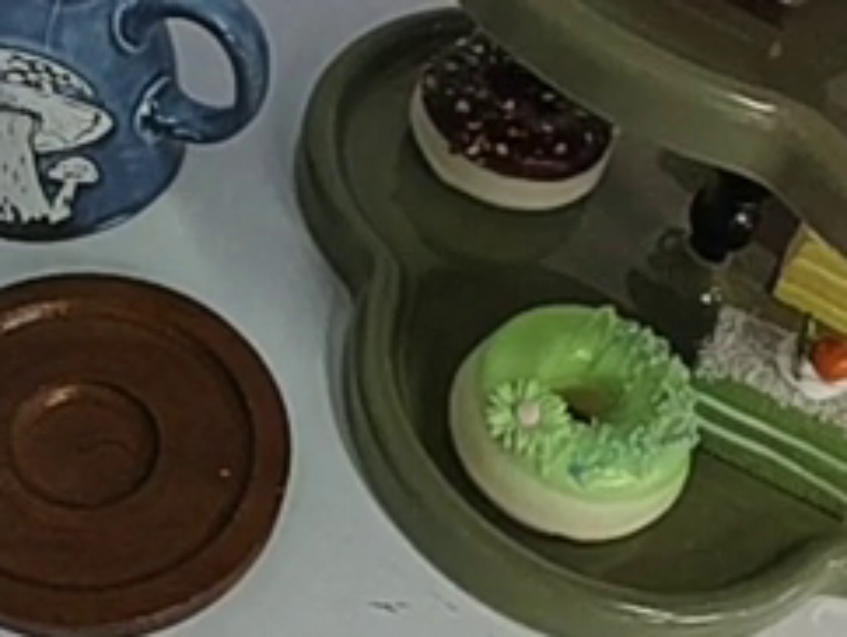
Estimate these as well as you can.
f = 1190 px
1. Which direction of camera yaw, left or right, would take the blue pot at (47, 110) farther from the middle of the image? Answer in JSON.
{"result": "right"}
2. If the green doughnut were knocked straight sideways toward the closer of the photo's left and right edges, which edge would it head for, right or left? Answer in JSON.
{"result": "right"}
